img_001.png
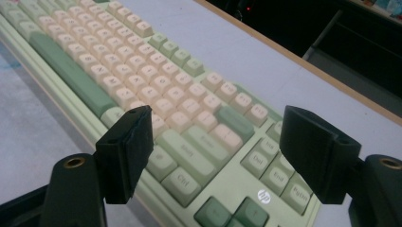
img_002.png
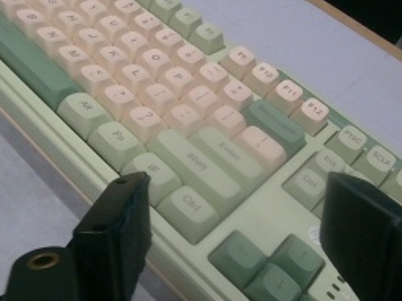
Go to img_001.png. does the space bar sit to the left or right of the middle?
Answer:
left
